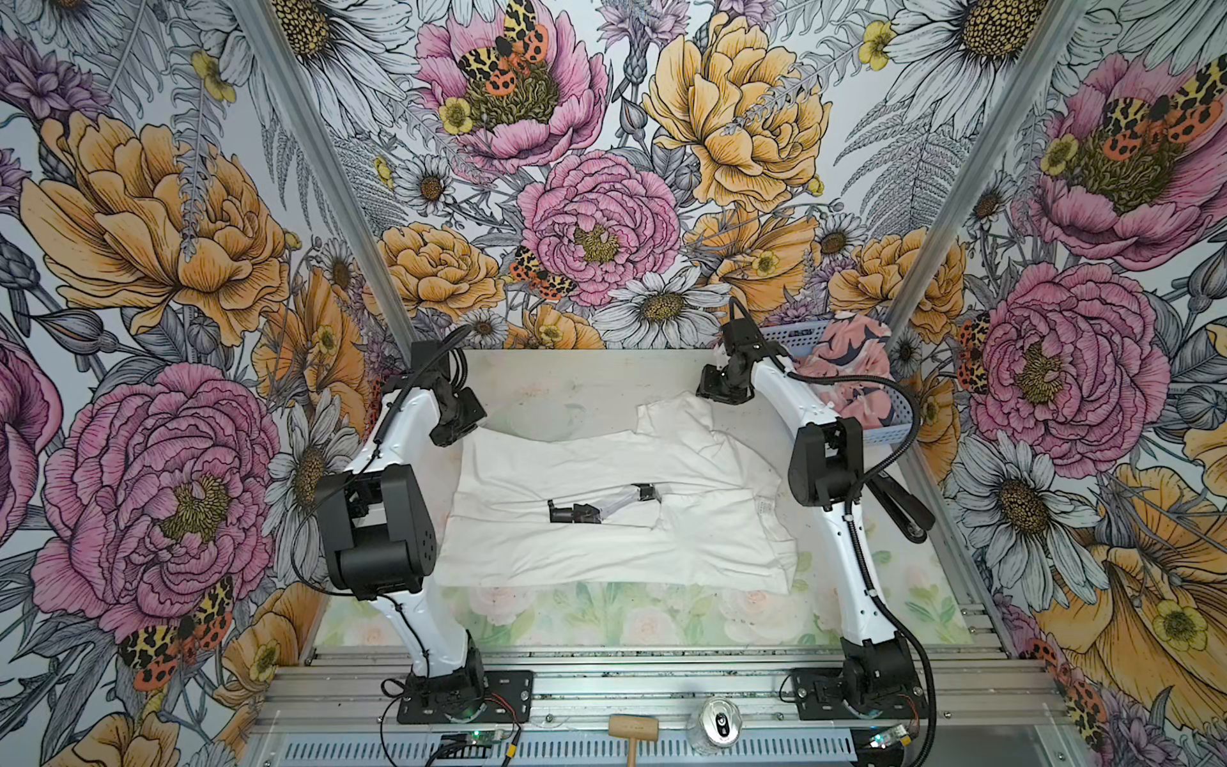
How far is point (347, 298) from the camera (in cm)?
98.8
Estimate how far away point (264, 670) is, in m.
0.76
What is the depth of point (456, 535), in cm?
92.3
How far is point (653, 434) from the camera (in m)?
1.07
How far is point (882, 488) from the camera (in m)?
0.97
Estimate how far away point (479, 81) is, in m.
0.81
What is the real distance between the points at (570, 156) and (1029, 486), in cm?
98.9
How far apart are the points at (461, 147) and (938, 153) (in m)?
0.88
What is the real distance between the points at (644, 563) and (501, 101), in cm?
85.2
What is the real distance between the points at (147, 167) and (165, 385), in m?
0.26
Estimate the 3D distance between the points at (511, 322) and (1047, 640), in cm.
120.2
